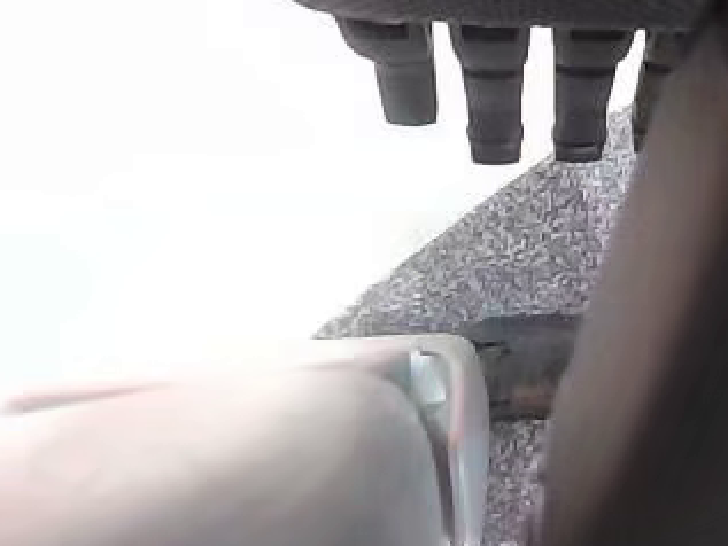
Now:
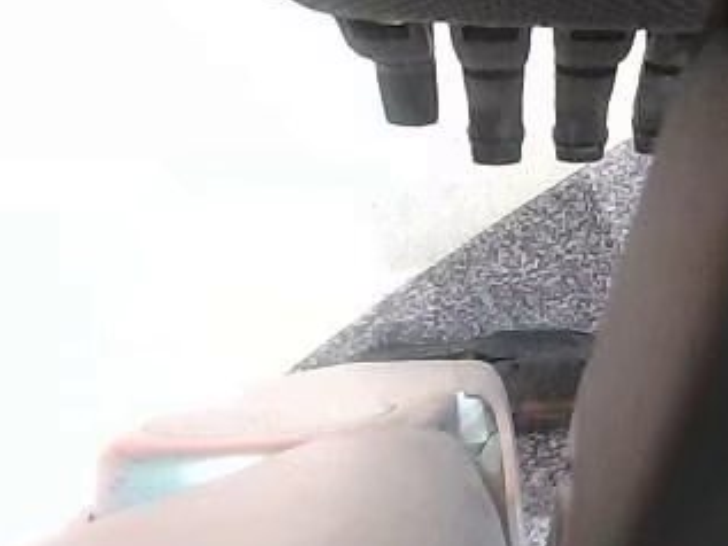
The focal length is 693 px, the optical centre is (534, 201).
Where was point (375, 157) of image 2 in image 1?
[351, 144]
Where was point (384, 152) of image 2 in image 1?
[360, 139]
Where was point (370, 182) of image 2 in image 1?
[348, 170]
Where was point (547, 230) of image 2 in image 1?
[533, 209]
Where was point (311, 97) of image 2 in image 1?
[282, 87]
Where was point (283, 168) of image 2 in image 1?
[257, 161]
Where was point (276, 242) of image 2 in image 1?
[254, 237]
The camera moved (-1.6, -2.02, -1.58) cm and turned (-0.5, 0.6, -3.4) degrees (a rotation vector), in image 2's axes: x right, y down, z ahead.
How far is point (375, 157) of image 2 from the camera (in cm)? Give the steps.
In image 1: (351, 144)
Lens distortion: small
Corrected for the turn = (351, 144) rotated by (0.5, -0.6, 3.4) degrees = (347, 127)
Parallax in y = 127 - 157 = -30 px
Pixels from centre = 127 - 201 = -74 px
Depth = (focal length × move down - pixels from centre × move ahead) / parallax = (693 × (-2.02) - (-74) × (-1.58)) / (-30) = (-1399.86 - 116.92) / (-30) = -1516.78 / (-30) = 50.6 cm
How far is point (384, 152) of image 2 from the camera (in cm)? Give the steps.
In image 1: (360, 139)
Lens distortion: small
Corrected for the turn = (360, 139) rotated by (0.5, -0.6, 3.4) degrees = (356, 122)
Parallax in y = 122 - 152 = -30 px
Pixels from centre = 122 - 201 = -79 px
Depth = (focal length × move down - pixels from centre × move ahead) / parallax = (693 × (-2.02) - (-79) × (-1.58)) / (-30) = (-1399.86 - 124.82) / (-30) = -1524.68 / (-30) = 50.8 cm
